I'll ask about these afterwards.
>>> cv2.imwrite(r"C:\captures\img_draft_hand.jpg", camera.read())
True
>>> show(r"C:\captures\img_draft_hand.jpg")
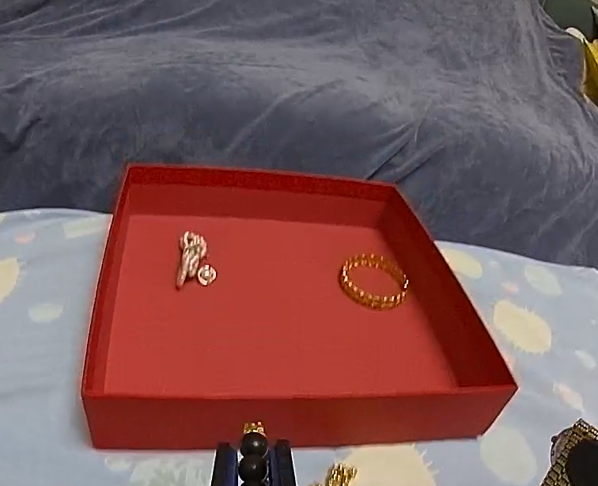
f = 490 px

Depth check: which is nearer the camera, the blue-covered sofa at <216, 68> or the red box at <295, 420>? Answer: The red box.
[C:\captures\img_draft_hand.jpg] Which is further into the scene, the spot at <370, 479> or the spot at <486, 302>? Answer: The spot at <486, 302>.
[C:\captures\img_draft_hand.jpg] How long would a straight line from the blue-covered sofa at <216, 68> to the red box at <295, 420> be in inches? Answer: 28.9 in.
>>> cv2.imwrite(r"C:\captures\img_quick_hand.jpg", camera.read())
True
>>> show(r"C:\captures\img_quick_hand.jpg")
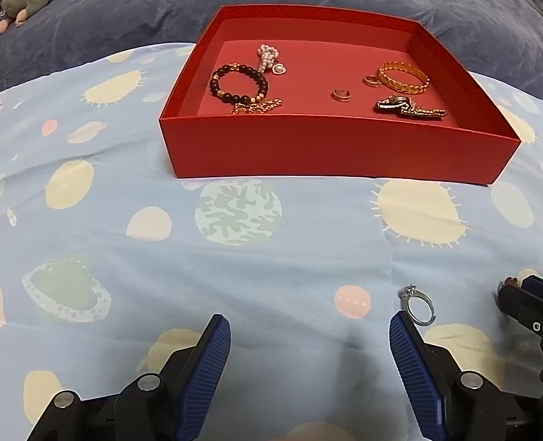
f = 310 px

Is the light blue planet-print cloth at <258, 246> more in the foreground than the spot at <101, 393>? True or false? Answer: False.
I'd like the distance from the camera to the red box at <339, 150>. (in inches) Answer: 7.3 in.
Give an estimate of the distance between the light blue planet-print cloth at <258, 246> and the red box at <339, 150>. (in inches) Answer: 3.0 in.
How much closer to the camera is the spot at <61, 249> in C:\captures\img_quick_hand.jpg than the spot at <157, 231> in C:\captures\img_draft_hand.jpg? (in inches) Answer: 9.0 in.
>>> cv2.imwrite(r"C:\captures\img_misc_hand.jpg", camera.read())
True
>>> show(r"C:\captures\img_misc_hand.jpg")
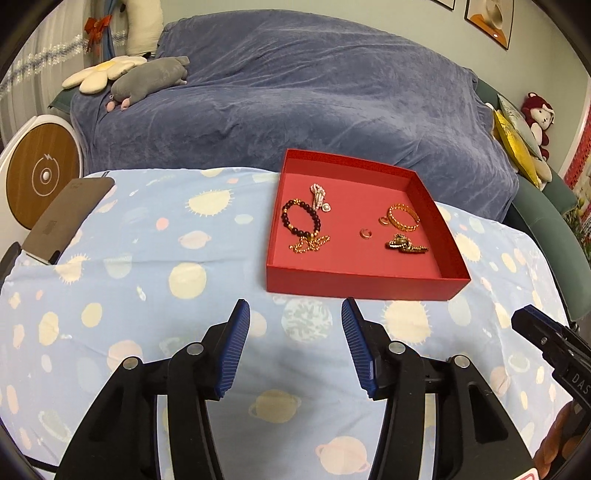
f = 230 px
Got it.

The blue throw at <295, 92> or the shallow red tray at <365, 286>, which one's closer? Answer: The shallow red tray.
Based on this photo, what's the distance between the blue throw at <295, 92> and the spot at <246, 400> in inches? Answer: 39.4 in.
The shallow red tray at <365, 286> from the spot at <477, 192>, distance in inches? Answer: 38.1 in.
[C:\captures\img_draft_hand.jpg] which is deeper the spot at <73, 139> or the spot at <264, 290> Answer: The spot at <73, 139>.
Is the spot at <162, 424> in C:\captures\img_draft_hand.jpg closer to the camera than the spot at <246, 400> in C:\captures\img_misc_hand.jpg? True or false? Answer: False.
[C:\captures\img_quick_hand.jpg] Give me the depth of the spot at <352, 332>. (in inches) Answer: 5.7 in.
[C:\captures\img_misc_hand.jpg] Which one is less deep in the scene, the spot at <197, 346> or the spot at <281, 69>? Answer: The spot at <197, 346>.
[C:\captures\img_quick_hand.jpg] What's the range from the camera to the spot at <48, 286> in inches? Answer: 6.0 in.
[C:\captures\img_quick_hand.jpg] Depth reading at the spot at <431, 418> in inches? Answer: 2.5 in.
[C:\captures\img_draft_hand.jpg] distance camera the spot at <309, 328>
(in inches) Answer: 13.4 in.
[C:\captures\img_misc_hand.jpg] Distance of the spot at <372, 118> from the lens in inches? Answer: 27.9 in.
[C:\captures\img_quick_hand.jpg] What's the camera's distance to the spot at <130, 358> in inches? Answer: 5.3 in.
